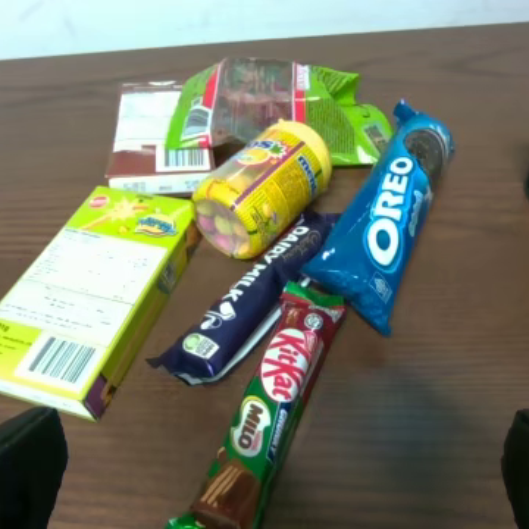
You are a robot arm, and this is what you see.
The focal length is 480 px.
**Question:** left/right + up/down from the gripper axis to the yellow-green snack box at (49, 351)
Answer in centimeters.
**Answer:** left: 11.6 centimeters, down: 7.2 centimeters

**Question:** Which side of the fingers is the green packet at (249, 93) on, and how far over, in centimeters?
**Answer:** left: 2.6 centimeters

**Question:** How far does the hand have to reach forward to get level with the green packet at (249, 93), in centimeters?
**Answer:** roughly 34.7 centimeters

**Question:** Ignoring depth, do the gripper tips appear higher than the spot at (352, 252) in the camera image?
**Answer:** no

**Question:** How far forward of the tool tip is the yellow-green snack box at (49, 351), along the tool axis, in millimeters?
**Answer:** roughly 125 millimeters

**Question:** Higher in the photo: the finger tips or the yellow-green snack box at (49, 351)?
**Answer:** the yellow-green snack box at (49, 351)

